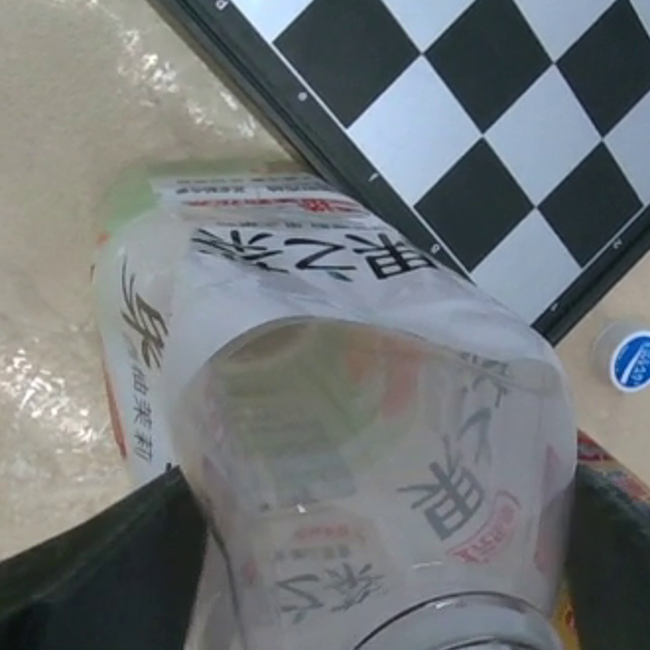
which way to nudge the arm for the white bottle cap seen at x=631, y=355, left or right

right

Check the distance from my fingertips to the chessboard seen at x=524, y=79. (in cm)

17.8 cm

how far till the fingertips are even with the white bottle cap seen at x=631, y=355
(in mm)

148 mm

